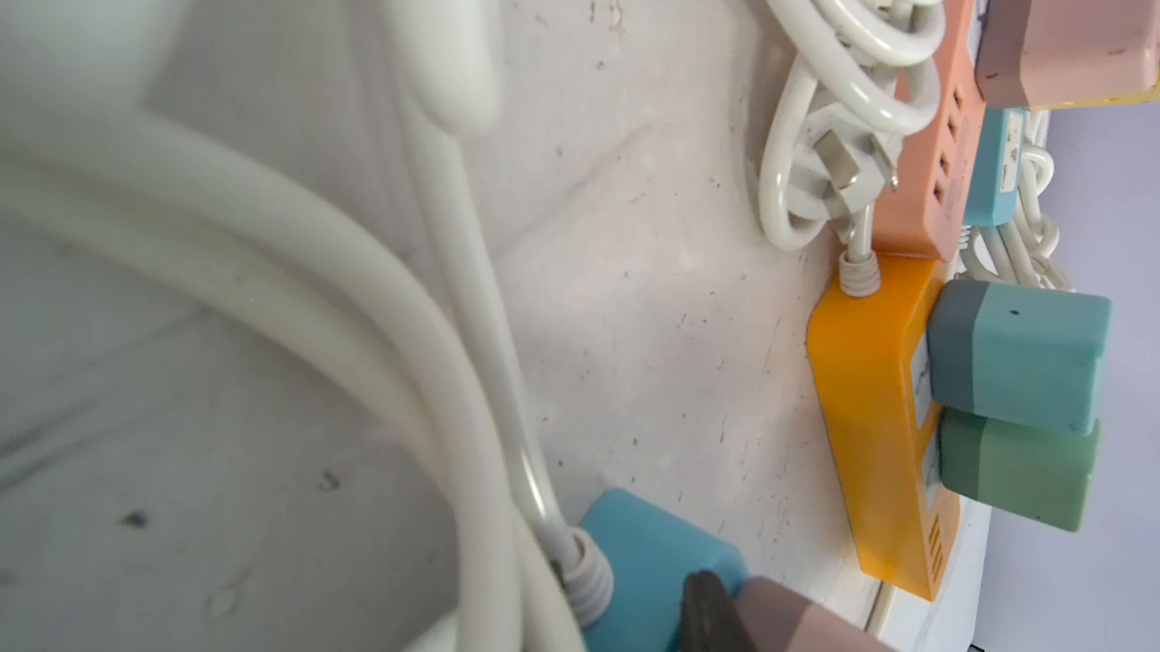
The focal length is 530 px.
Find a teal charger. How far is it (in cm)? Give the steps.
Position in the image: (1015, 342)
Edges: (1004, 420), (1024, 287)
Size in the image = √((1024 − 1004)² + (420 − 287)²) = 134 px
Physical size ≈ 4.4 cm
Depth = focal length × physical size ÷ size in the image = 530 × 4.4 ÷ 134 = 17.4 cm
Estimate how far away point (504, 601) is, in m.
0.062
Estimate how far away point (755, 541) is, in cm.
18.1
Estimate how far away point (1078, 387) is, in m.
0.163
